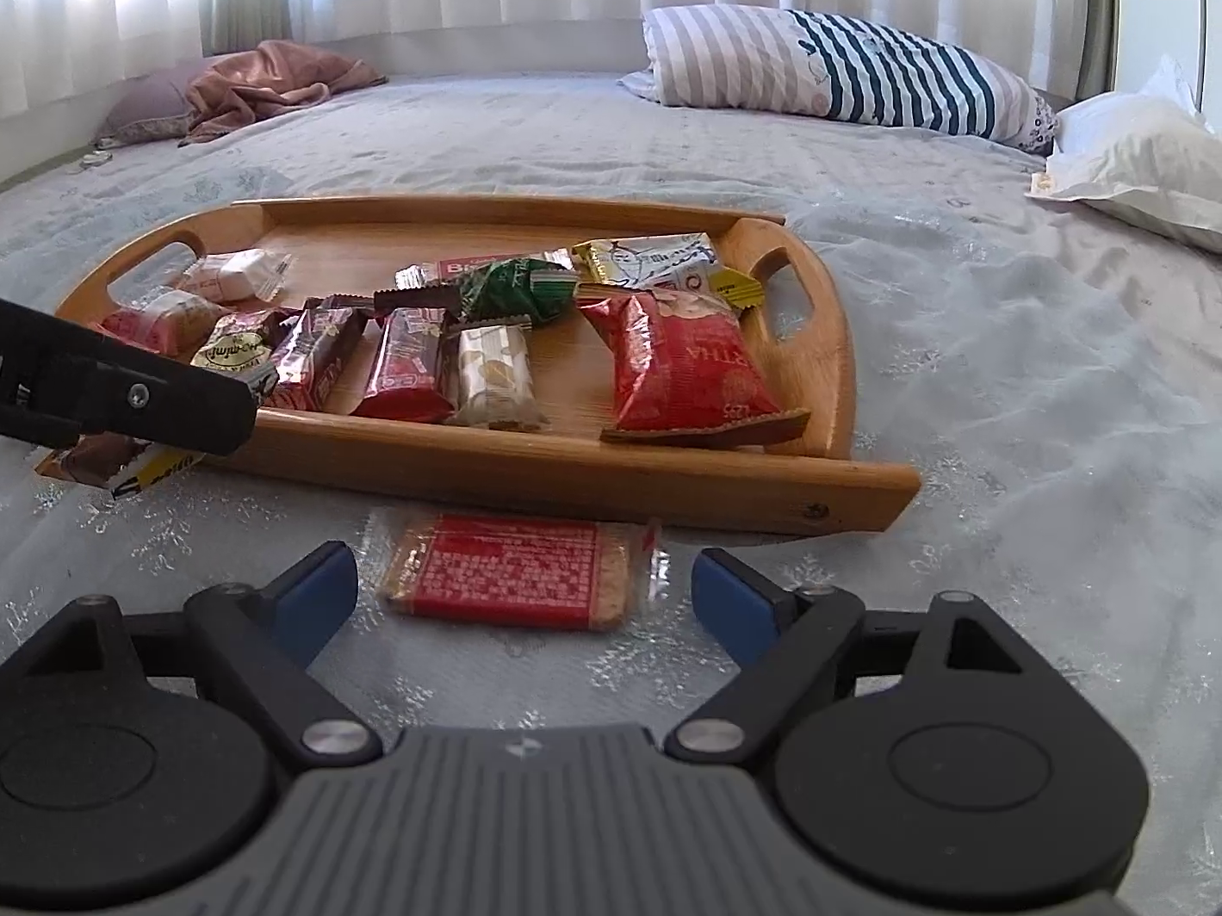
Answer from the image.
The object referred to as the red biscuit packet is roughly 0.064 metres long.
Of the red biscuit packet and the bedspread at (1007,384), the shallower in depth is the red biscuit packet.
